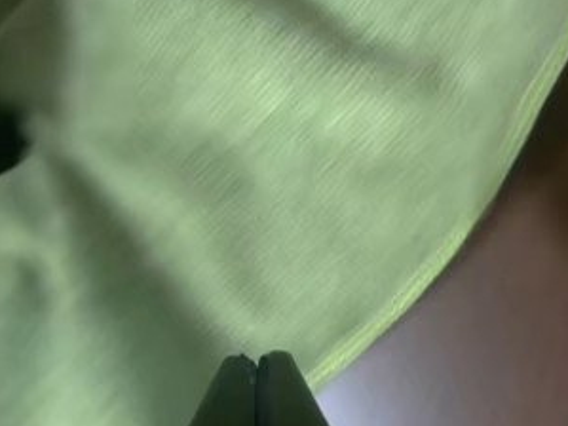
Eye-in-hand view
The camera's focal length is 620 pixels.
What's the camera's distance to the surface at x=274, y=221 (inches)?
The z-distance from the camera to the surface at x=274, y=221 is 7.4 inches.
Taking depth into account, what's the distance between the surface at x=401, y=84 and the surface at x=27, y=149 (inches)?
distance from the surface at x=401, y=84 to the surface at x=27, y=149 is roughly 5.4 inches
Assess if the surface at x=27, y=149 is at a larger distance from the camera than the surface at x=557, y=160.
yes
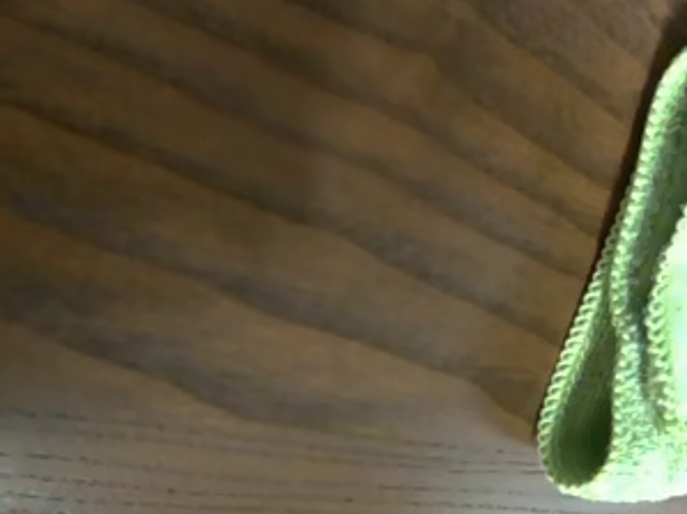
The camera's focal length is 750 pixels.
What's the camera's distance to the surface at x=359, y=239 (inches)?
The z-distance from the camera to the surface at x=359, y=239 is 5.2 inches.
Taking depth into account, what's the distance between the surface at x=667, y=99 and the surface at x=380, y=411 (inches)?
distance from the surface at x=667, y=99 to the surface at x=380, y=411 is roughly 3.3 inches
Assess if the surface at x=410, y=448 is at a larger distance from the camera than the surface at x=161, y=40.
yes
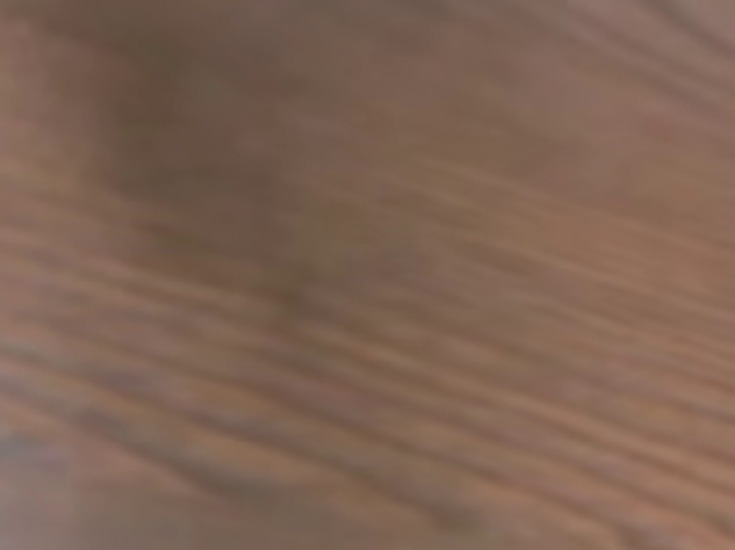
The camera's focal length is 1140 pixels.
What's the camera's distance to the surface at x=71, y=426 (inches)?
The z-distance from the camera to the surface at x=71, y=426 is 14.4 inches.
Taking depth into account, what's the distance between the surface at x=545, y=78 and the surface at x=71, y=426 (inches)?
distance from the surface at x=545, y=78 to the surface at x=71, y=426 is roughly 8.9 inches
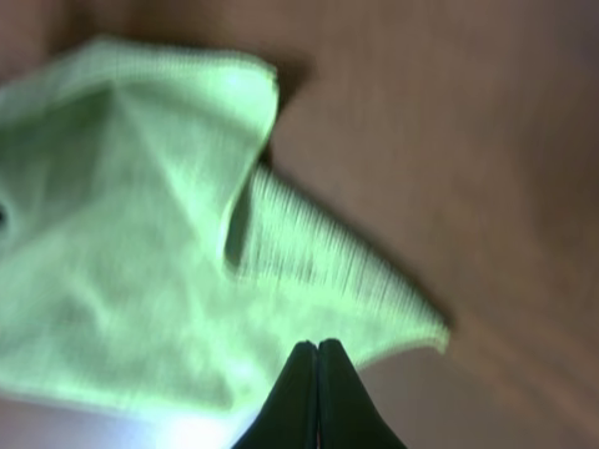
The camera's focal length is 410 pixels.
What's the camera's distance to the surface at x=431, y=307 (inches)?
The z-distance from the camera to the surface at x=431, y=307 is 9.5 inches.
Taking depth into account, what's the distance between the surface at x=169, y=222 and the surface at x=431, y=307 (inches)?
distance from the surface at x=169, y=222 to the surface at x=431, y=307 is roughly 7.0 inches
